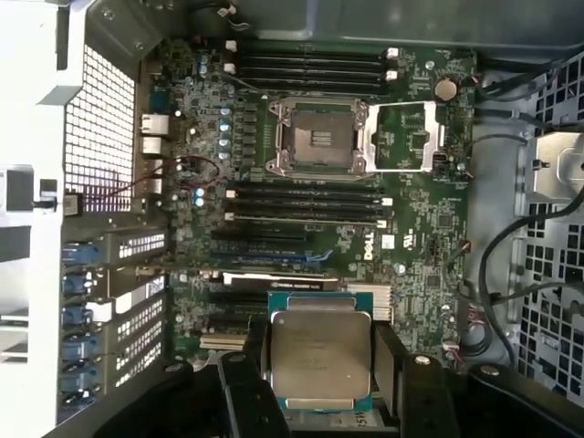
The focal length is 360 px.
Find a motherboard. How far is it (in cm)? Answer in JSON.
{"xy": [317, 177], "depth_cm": 34.3}
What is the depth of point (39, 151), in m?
0.195
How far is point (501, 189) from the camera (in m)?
0.359
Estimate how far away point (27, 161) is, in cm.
36.9
